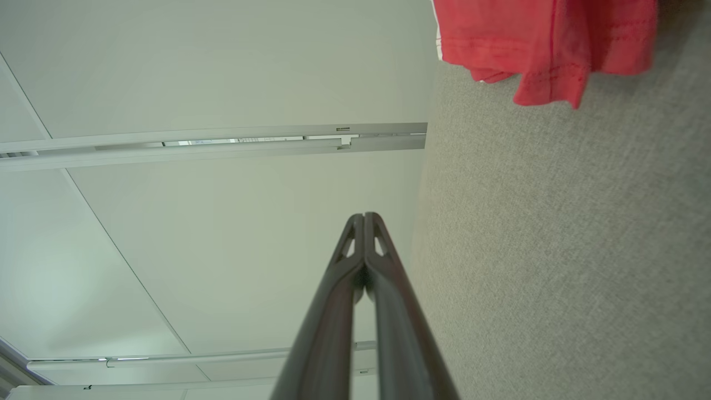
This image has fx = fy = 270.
Compute the depth of pixel (402,49) in camera coordinates. Answer in inches. Return JSON. -> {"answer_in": 22.7}
Which is closer to the camera if you compare pixel (553,344) and pixel (141,300)? Return JSON. -> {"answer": "pixel (553,344)"}
Which has more distance from the camera: pixel (533,249) or pixel (90,243)? Return JSON. -> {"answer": "pixel (90,243)"}
What depth does the camera see pixel (217,313) at? Answer in inches. Return JSON. -> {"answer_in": 39.6}
Estimate depth: pixel (175,19). Answer in inches. Return JSON. -> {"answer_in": 20.2}
